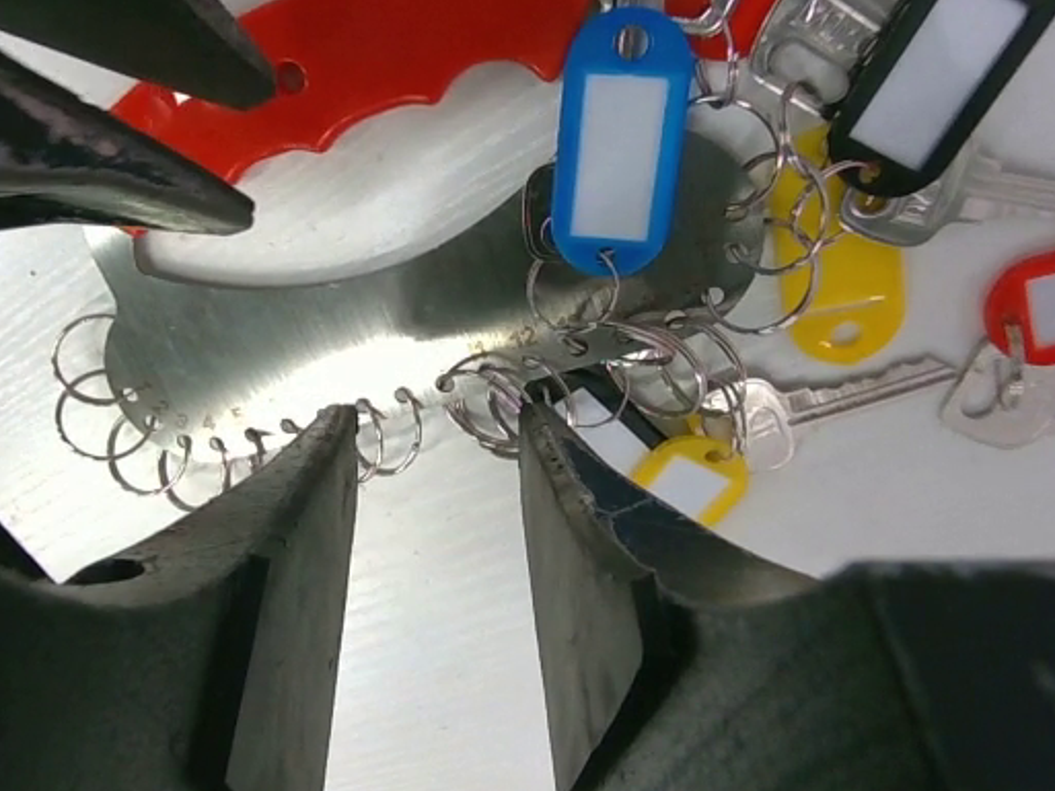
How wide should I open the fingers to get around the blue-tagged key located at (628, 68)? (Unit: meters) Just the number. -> 0.022
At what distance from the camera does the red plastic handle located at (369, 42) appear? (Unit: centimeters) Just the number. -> 15.0
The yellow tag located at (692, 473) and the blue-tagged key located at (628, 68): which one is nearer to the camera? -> blue-tagged key
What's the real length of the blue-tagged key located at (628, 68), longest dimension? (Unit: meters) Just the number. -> 0.049
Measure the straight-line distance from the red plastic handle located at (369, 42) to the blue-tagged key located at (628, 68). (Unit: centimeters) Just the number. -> 4.8
